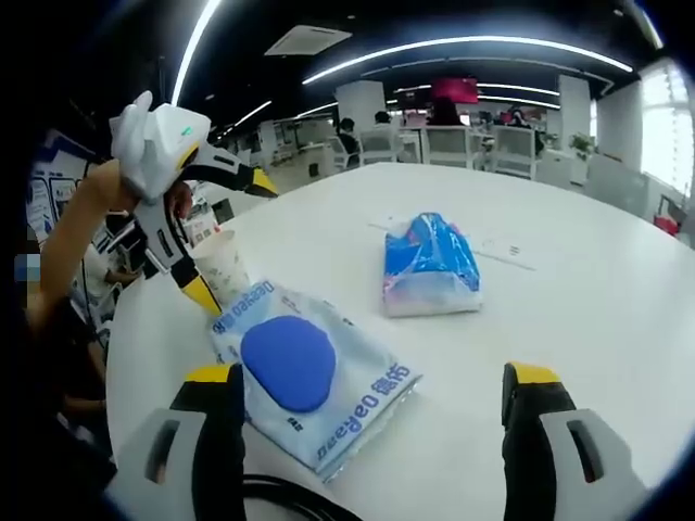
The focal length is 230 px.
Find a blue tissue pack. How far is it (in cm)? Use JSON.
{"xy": [430, 268], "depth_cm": 20.0}
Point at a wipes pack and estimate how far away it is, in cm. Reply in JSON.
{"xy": [319, 380], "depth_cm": 15.8}
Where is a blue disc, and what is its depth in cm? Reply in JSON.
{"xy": [288, 353], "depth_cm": 18.0}
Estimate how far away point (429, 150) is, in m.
2.083
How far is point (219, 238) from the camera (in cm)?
26.5
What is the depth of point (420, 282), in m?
0.204
